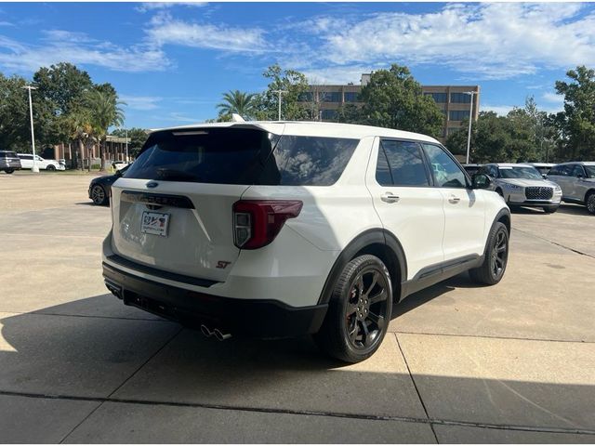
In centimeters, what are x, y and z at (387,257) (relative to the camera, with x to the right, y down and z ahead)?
(74, 29, 389)

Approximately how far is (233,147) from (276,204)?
1.88 feet

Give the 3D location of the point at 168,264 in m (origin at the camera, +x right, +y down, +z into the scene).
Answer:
(-0.90, 0.29, 3.26)

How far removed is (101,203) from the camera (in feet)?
48.5

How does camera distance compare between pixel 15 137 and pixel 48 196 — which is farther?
pixel 15 137

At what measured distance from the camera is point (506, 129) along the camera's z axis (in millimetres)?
59938

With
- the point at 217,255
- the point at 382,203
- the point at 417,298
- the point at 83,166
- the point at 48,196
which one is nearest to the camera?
the point at 217,255

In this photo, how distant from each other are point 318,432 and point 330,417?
183mm

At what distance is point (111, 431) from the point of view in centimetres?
275

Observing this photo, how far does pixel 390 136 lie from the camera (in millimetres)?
4160

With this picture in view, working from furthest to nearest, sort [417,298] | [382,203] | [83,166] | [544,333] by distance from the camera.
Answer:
[83,166] > [417,298] > [544,333] > [382,203]

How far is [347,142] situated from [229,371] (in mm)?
1965

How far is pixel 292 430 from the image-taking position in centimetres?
278

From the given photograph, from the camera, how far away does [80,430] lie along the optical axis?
2.76m

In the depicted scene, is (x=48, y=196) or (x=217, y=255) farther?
(x=48, y=196)

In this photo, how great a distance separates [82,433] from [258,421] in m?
1.03

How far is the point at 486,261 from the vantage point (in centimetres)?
577

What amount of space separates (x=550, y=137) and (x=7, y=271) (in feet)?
160

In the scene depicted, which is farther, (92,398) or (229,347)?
(229,347)

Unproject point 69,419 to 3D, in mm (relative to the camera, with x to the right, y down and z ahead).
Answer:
(-1399, 1205, 2873)

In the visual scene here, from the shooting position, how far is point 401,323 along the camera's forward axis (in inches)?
181

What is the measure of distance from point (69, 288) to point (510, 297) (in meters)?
5.25

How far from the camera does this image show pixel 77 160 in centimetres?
6175
